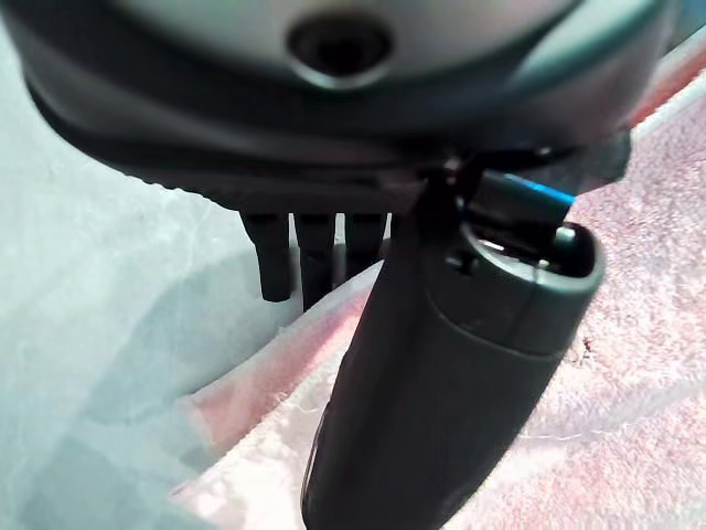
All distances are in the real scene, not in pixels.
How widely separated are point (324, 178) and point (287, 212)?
21mm

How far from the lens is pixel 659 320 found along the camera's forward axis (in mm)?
134

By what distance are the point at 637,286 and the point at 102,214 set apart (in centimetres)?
28.1

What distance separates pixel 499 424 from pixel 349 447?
0.035 meters

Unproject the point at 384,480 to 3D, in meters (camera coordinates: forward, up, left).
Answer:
(0.076, -0.046, -0.007)

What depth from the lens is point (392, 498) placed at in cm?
7.8

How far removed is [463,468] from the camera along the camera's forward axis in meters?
0.068

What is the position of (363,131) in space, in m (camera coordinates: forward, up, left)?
(0.047, 0.021, -0.001)

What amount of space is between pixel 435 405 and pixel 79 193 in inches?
9.35

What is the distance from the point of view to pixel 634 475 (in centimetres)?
15.7

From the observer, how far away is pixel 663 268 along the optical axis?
0.420 feet

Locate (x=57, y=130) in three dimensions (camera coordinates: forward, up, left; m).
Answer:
(0.061, 0.028, 0.055)

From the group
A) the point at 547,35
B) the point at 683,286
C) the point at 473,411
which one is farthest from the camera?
the point at 683,286

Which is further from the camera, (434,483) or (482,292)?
(434,483)

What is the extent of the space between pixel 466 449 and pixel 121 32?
0.085 metres

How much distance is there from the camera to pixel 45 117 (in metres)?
0.061

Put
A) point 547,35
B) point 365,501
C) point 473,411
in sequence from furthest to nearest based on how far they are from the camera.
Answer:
1. point 365,501
2. point 473,411
3. point 547,35

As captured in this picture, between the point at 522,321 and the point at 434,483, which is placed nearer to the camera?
the point at 522,321

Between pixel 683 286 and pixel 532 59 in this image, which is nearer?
pixel 532 59

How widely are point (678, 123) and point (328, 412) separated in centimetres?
15.1

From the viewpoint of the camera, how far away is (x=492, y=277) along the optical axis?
0.049 m

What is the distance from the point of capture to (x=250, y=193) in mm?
67

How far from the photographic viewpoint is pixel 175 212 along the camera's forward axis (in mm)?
198
